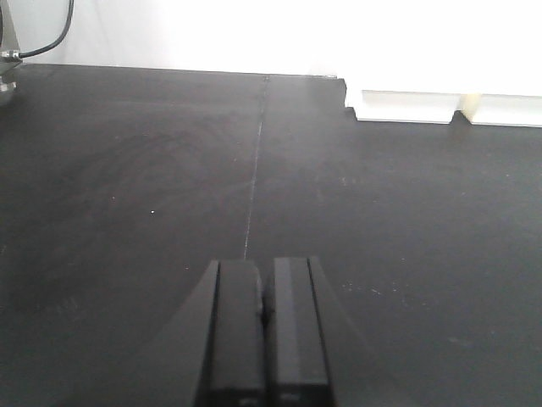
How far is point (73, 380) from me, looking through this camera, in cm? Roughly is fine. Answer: 25 cm
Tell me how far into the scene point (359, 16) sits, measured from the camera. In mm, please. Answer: 714 mm
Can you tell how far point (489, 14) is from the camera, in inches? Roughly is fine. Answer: 28 in
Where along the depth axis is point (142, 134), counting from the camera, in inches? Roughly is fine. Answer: 21 in
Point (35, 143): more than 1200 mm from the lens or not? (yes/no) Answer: no
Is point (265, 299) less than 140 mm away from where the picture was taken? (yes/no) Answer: yes
